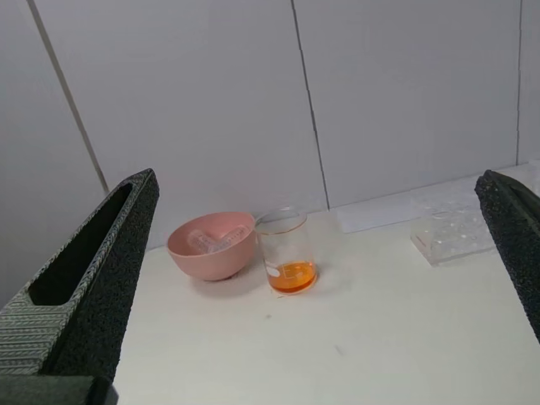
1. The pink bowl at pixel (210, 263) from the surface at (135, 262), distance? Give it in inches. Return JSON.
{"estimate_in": 20.4}
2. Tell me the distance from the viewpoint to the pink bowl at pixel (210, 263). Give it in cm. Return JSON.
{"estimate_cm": 61.3}
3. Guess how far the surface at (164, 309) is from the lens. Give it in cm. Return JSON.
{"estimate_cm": 61.7}
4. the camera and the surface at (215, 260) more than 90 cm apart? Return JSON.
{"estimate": false}
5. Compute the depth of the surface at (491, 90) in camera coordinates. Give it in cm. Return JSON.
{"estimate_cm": 73.5}
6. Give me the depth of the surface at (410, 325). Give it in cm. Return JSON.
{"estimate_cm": 48.4}
